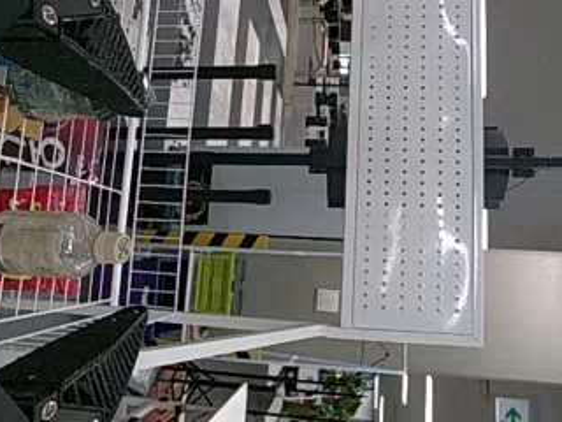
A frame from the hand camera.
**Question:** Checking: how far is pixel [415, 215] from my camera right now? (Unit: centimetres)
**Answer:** 52.9

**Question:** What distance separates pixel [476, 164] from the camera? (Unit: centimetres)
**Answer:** 52.8

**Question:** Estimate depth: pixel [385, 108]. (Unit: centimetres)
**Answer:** 55.7

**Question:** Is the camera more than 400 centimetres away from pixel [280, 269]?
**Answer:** No

